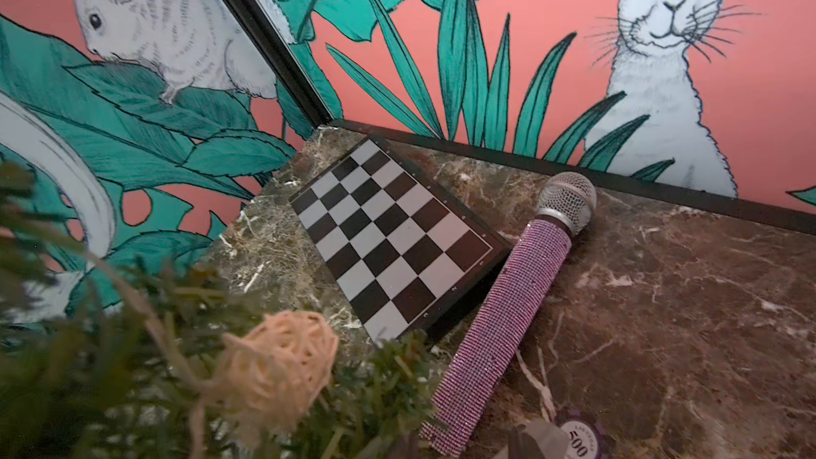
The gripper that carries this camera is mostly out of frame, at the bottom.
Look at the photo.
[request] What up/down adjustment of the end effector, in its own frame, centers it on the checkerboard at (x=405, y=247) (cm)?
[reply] Down by 5.6 centimetres
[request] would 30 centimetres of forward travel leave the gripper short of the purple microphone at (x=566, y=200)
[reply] No
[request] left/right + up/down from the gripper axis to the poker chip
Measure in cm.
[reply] Right by 8.5 centimetres and down by 12.5 centimetres
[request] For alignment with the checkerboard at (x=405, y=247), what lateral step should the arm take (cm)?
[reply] Left by 5.4 centimetres
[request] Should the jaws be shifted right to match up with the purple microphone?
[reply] Yes
